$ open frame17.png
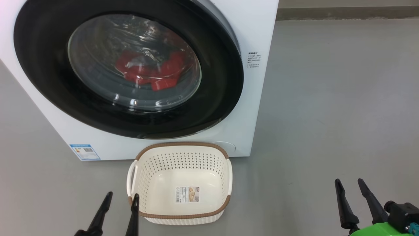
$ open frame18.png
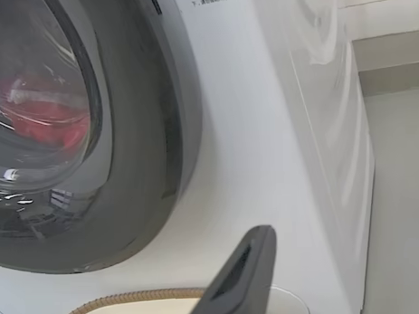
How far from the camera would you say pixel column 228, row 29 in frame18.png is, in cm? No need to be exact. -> 37 cm
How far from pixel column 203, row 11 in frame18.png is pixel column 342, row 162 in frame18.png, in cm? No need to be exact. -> 28 cm
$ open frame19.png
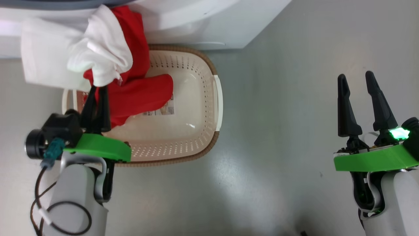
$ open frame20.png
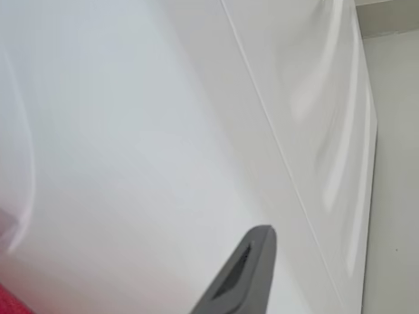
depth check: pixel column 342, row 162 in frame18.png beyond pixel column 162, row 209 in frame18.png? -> yes
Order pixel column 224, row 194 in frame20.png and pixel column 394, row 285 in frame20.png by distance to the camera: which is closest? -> pixel column 224, row 194 in frame20.png
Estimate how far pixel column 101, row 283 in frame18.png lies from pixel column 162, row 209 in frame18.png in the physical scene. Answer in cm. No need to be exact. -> 24 cm
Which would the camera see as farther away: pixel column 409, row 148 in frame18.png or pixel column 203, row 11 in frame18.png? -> pixel column 409, row 148 in frame18.png
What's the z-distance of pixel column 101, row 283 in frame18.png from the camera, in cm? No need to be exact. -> 63 cm
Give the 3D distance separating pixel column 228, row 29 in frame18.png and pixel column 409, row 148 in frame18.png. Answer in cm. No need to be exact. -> 62 cm
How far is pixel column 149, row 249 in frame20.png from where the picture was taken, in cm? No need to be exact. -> 29 cm
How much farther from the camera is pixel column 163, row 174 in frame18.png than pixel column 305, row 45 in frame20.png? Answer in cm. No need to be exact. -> 8 cm
